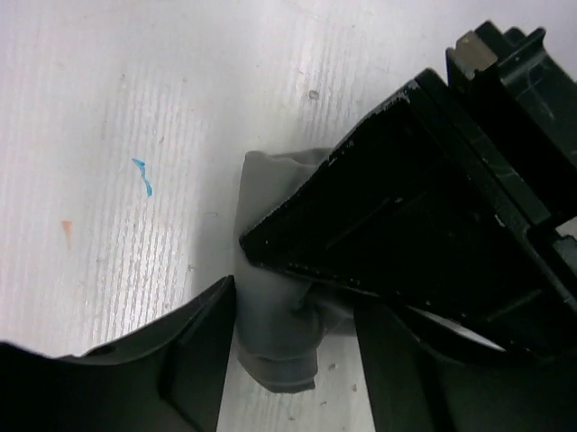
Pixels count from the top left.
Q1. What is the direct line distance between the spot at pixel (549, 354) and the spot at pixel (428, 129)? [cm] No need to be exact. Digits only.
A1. 6

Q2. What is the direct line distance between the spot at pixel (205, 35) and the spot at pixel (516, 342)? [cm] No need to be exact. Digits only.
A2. 15

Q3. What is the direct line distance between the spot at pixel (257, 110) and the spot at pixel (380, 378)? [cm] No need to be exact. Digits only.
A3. 11

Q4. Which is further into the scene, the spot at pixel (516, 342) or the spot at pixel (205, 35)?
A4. spot at pixel (205, 35)

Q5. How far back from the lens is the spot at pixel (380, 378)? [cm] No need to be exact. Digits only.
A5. 11

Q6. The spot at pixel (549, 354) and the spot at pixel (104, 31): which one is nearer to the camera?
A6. spot at pixel (549, 354)

